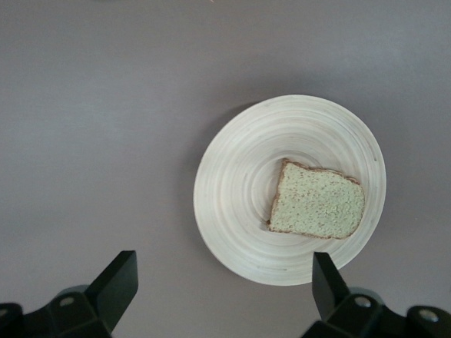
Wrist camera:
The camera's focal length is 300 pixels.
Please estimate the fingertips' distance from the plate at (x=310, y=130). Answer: roughly 33.0 centimeters
